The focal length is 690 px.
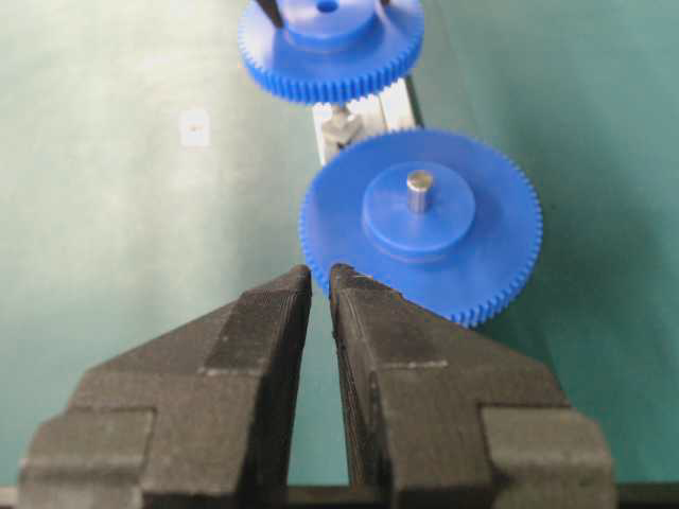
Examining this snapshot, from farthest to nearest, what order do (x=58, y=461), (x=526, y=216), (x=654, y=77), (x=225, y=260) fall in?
(x=654, y=77)
(x=225, y=260)
(x=526, y=216)
(x=58, y=461)

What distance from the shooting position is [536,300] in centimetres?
37.2

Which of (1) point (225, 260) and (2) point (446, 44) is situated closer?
(1) point (225, 260)

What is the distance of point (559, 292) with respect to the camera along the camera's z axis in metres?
0.374

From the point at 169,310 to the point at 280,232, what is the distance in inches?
3.08

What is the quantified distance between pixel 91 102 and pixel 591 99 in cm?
33.7

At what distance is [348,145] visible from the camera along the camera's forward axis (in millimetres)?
408

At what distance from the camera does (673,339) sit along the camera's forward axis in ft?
1.163

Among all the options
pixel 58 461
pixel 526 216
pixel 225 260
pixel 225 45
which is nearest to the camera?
pixel 58 461

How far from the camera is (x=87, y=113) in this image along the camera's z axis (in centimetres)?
47.3

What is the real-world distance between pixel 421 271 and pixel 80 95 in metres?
0.295

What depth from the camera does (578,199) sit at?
15.93 inches

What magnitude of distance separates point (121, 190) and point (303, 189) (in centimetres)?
11.6

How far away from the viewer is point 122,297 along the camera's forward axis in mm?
394

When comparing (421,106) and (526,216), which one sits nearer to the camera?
(526,216)

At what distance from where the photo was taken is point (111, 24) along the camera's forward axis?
52.1 cm

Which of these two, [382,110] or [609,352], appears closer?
[609,352]

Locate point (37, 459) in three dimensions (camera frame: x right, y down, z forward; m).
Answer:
(-0.030, 0.020, 0.069)

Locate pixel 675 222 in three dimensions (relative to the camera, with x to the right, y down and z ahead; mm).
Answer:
(193, -24, 392)

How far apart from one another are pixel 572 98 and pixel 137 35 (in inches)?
12.36

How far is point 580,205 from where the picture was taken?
1.321 feet

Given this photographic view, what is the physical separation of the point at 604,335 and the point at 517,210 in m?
0.083

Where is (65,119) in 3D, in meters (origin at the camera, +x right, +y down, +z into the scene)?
(-0.185, -0.100, 0.472)
